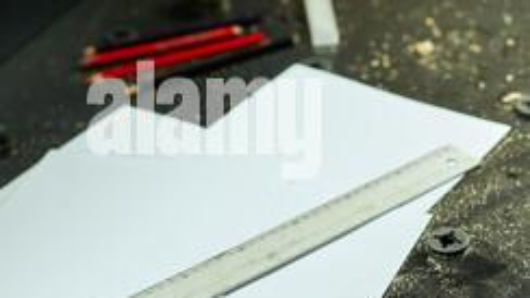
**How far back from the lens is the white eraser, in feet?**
about 5.8 feet

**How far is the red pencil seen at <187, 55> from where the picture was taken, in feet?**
about 5.7 feet

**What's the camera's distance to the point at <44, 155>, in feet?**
about 5.4 feet

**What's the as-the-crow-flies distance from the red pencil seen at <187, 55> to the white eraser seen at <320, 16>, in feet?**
about 0.4 feet

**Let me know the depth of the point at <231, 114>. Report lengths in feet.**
about 5.5 feet

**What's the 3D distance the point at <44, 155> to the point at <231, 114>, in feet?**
about 0.5 feet

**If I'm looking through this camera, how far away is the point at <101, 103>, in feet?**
about 5.6 feet

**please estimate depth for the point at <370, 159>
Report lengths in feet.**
about 5.3 feet

